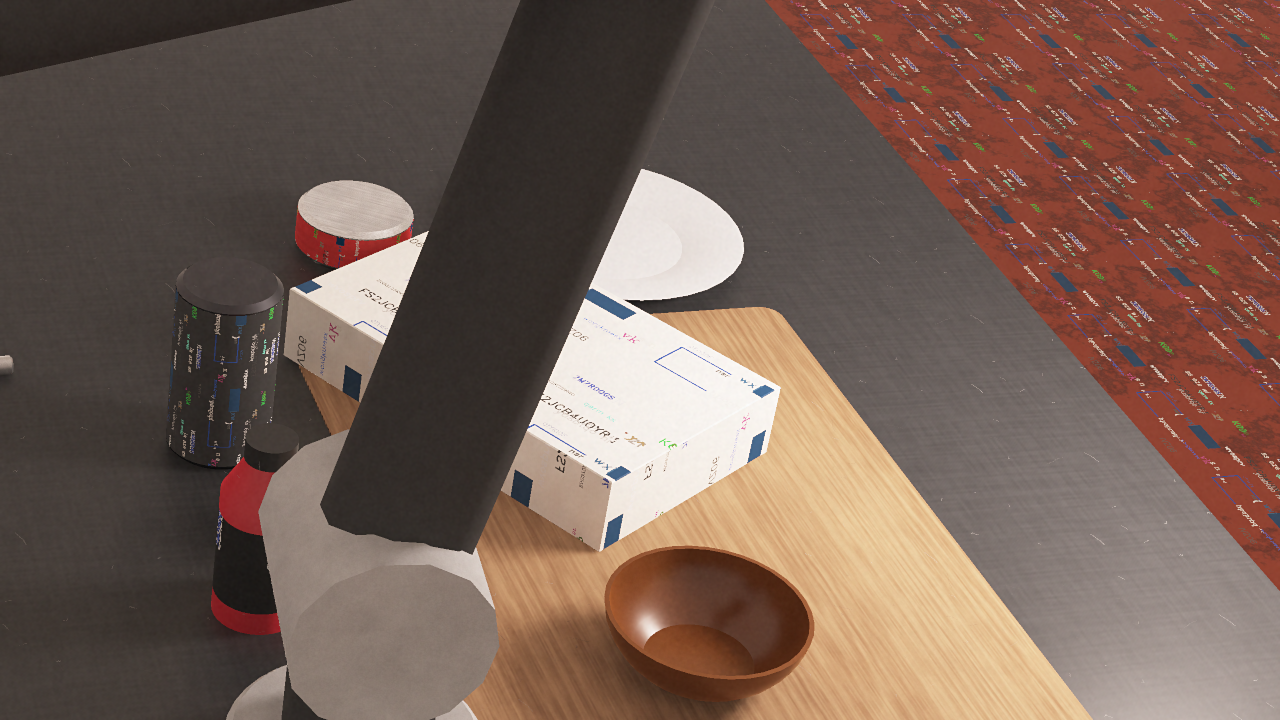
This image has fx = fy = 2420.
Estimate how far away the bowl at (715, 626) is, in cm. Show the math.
Physical size: about 12.3 cm
Endpoints: (605, 593), (805, 653)
Size in pixels = sqrt((805 - 605)^2 + (653 - 593)^2) = 209 px
Depth = focal length * physical size / size in pixels = 2420 * 12.3 / 209 = 142.4 cm
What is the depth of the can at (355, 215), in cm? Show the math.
Physical size: about 8.6 cm
Endpoints: (295, 240), (400, 197)
Size in pixels = sqrt((400 - 295)^2 + (240 - 197)^2) = 113 px
Depth = focal length * physical size / size in pixels = 2420 * 8.6 / 113 = 184.2 cm
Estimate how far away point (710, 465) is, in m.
1.588
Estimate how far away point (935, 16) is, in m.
4.289
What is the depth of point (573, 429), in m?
1.535
